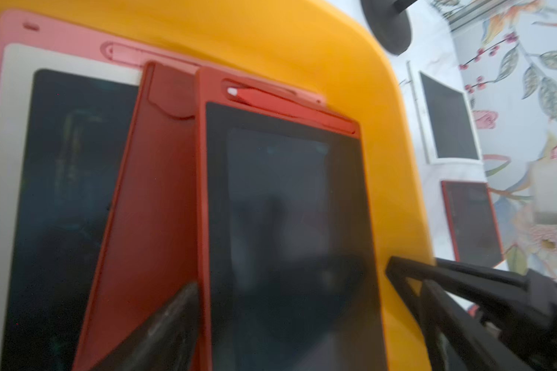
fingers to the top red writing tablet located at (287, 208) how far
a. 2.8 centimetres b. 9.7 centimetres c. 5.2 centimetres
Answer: c
